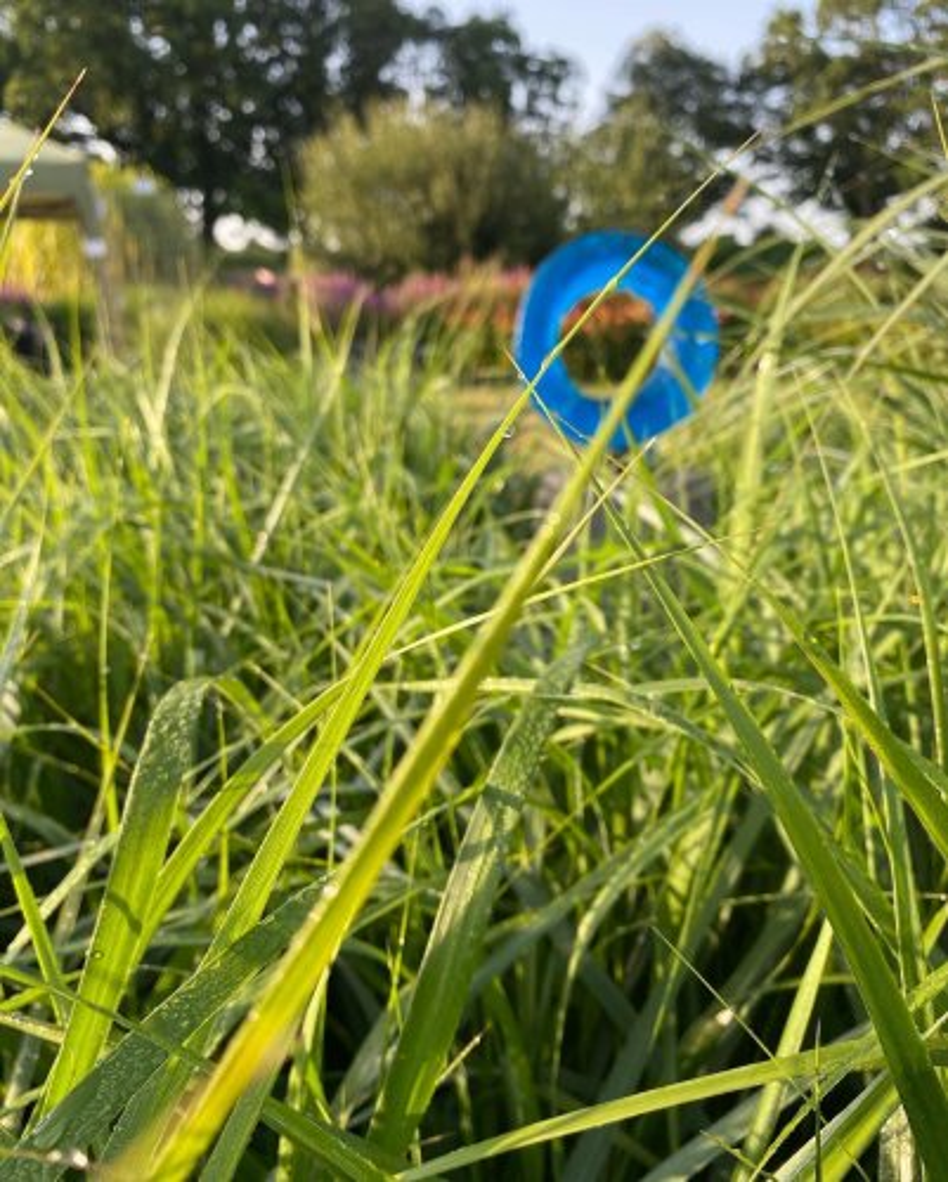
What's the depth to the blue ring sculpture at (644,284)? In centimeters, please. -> The camera is 248.1 centimeters from the blue ring sculpture at (644,284).
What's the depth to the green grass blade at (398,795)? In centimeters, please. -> The camera is 88.3 centimeters from the green grass blade at (398,795).
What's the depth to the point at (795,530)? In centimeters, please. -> The camera is 192.9 centimeters from the point at (795,530).
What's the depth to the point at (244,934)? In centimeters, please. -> The camera is 114.4 centimeters from the point at (244,934).
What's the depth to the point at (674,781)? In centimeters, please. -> The camera is 159.7 centimeters from the point at (674,781).
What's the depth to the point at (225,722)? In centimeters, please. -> The camera is 181.6 centimeters from the point at (225,722).
